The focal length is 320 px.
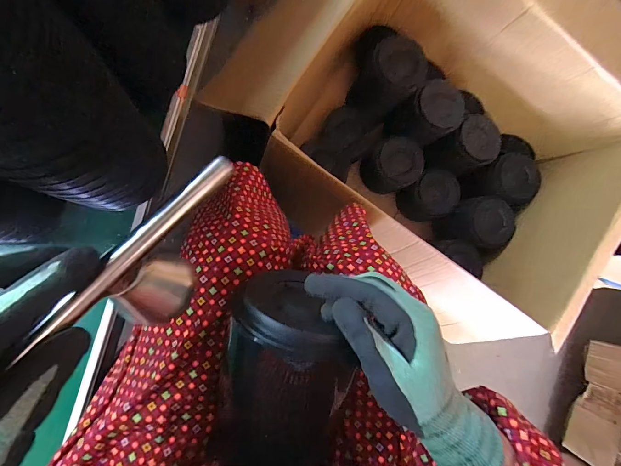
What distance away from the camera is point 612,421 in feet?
3.726

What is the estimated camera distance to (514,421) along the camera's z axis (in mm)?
263

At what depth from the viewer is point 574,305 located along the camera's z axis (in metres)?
0.744

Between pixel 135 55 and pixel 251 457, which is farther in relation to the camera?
pixel 135 55

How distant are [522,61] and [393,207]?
0.416m

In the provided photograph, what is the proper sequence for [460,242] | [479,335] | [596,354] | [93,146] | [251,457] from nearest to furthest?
1. [251,457]
2. [93,146]
3. [479,335]
4. [460,242]
5. [596,354]

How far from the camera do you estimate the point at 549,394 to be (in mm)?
1392

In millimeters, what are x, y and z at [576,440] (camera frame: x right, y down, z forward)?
(1040, 812, 1254)

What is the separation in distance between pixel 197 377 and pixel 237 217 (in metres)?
0.168

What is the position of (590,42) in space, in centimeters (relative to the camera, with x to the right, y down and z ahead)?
(68.6, -46.4, 78.3)

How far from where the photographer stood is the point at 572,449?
4.148ft

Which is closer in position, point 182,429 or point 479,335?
point 182,429

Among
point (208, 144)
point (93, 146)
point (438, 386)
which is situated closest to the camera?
point (438, 386)

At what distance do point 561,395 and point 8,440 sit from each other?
1790 mm

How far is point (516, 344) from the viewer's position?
4.543 feet

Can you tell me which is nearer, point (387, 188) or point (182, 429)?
point (182, 429)

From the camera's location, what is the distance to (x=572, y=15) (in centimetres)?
81.9

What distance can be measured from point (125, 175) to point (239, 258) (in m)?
0.174

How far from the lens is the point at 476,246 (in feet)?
2.511

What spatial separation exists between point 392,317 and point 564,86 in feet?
2.323

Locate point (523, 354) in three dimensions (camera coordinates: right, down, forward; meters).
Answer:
(0.918, 0.522, 1.381)

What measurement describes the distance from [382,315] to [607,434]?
4.942 ft

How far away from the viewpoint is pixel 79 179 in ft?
1.054
